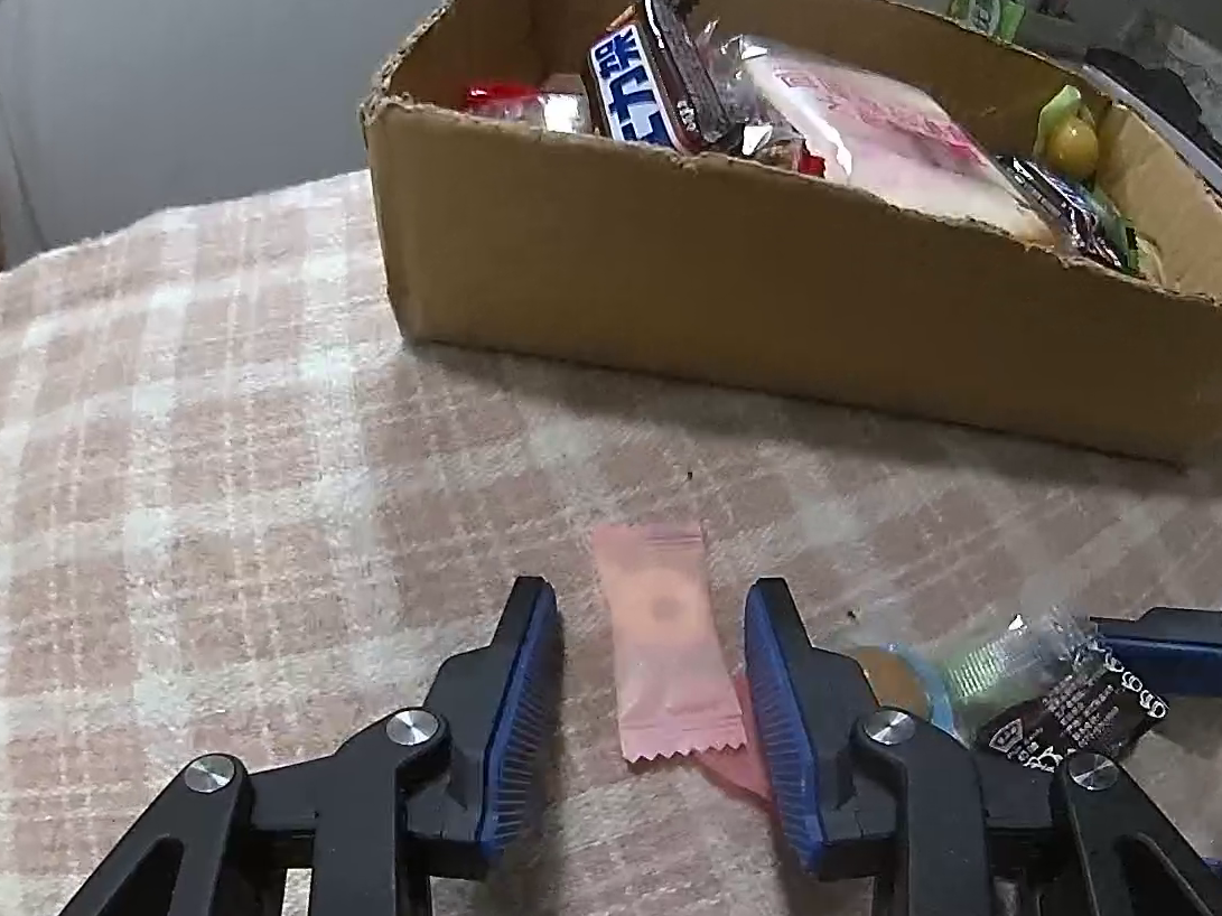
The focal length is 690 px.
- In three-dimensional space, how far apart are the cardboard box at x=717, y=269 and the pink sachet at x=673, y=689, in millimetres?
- roughly 80 mm
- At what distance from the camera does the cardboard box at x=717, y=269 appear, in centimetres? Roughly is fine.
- roughly 14 cm
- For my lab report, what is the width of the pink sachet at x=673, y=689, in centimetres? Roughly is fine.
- roughly 2 cm
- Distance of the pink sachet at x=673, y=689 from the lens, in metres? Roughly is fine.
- roughly 0.12 m
